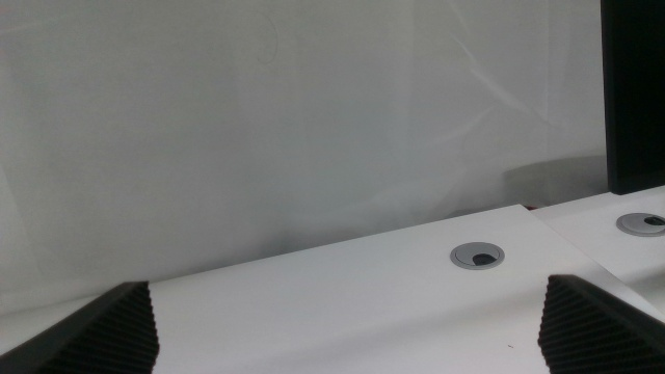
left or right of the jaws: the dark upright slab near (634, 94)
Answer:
Right.
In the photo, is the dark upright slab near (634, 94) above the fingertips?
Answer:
Yes.
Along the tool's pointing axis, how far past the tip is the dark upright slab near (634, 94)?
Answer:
About 11.9 inches.
